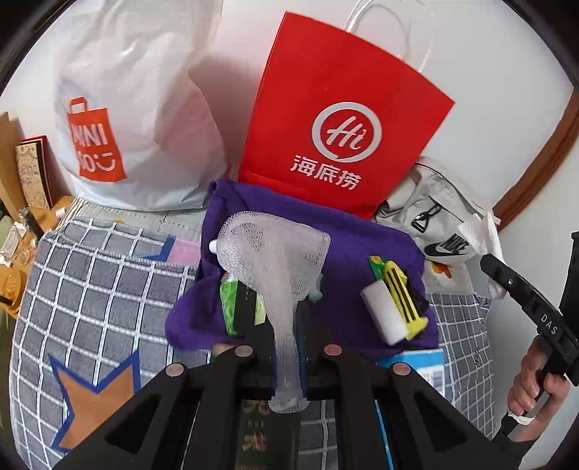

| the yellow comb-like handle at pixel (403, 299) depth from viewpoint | 0.255 m |
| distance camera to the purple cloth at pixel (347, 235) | 0.349 m |
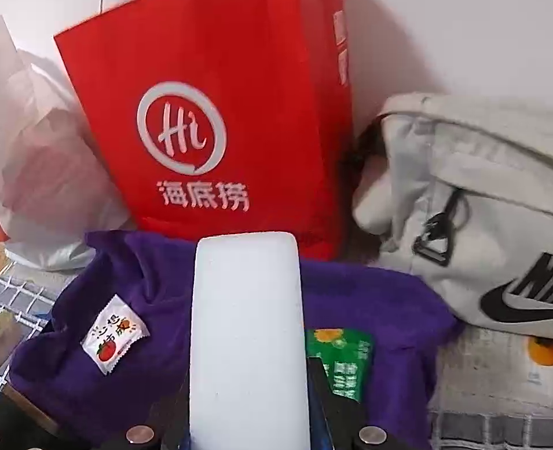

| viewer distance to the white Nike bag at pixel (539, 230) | 0.203 m |
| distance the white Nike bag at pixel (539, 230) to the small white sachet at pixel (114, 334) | 0.367 m |
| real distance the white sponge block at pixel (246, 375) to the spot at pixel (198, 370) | 0.013 m |
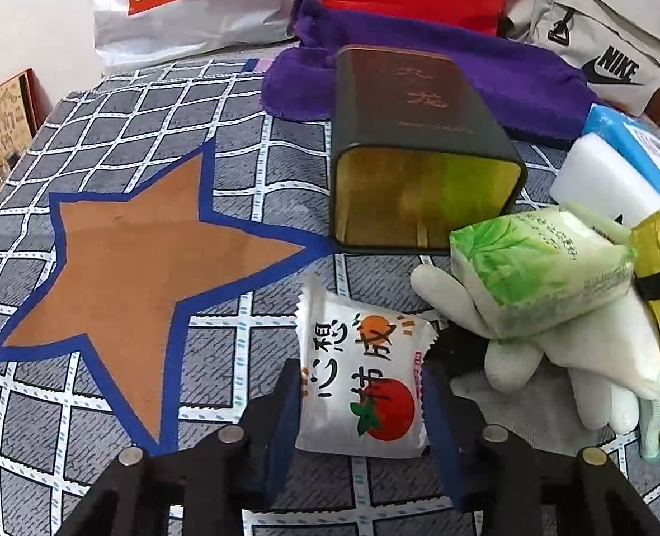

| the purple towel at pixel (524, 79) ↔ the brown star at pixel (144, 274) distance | 0.433 m |
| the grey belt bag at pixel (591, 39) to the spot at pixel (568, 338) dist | 0.473 m |
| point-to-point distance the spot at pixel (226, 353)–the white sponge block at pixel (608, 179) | 0.216 m |
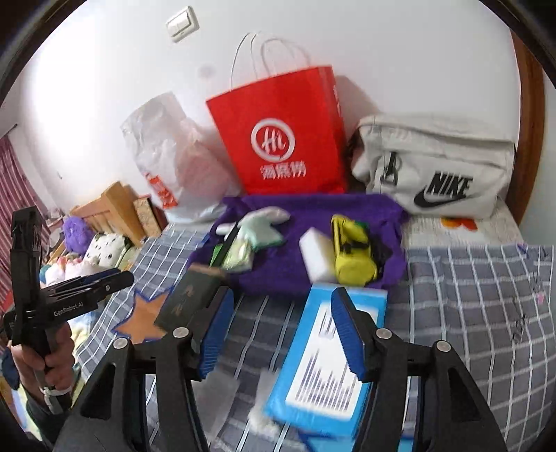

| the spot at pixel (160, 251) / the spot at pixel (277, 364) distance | 0.409 m |
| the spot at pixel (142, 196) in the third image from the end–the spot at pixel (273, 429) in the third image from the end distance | 0.315 m |
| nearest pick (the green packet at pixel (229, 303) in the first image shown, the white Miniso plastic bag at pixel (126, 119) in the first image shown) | the white Miniso plastic bag |
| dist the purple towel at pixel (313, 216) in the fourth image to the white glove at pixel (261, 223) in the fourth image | 0.107 m |
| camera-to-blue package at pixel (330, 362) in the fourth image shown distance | 0.173 m |
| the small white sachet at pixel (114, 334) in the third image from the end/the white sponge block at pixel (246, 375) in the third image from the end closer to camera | the white sponge block |
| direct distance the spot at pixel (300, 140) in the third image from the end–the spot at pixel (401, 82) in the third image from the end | 0.142 m |
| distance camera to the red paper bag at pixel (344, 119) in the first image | 0.217 m |
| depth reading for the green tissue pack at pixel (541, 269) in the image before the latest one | 0.111 m |
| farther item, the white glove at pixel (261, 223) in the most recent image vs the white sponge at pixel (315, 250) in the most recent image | the white glove |
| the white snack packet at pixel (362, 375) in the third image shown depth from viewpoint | 0.115 m |
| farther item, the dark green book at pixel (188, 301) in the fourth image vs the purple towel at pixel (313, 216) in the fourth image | the purple towel |
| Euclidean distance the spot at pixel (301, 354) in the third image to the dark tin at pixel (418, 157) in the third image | 0.083 m |
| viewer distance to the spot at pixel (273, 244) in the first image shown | 0.116 m |
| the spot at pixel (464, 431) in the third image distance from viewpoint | 0.075 m |
